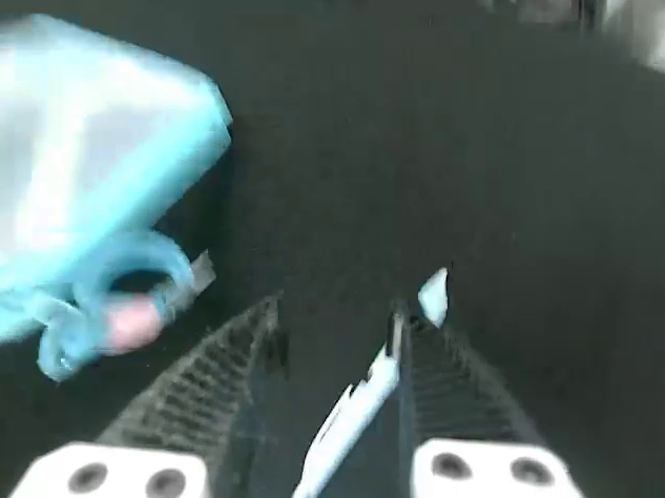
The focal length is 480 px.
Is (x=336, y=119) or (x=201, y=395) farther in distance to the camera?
(x=336, y=119)

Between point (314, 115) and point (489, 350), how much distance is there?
0.175m

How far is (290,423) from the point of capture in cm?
24.7

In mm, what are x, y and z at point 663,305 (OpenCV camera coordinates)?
(198, 34, 289)

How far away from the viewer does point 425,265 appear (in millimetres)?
280

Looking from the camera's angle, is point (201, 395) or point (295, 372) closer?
point (201, 395)

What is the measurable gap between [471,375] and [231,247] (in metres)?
0.193

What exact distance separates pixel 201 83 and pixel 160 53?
0.033 meters

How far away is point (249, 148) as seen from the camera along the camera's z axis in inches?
11.30

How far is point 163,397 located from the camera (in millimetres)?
91

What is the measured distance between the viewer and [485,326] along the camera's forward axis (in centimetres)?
27.4

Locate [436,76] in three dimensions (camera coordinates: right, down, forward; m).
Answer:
(0.068, -0.114, 0.314)

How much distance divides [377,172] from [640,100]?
193 millimetres

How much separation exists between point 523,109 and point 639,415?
19.6 centimetres

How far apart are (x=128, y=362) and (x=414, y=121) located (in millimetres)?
219

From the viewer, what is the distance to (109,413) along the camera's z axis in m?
0.240

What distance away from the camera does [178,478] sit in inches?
2.95

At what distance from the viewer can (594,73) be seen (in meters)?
0.328

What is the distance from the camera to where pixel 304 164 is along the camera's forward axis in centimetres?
28.9

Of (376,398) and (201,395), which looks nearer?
(201,395)

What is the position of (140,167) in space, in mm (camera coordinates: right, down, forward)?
(-100, -42, 246)
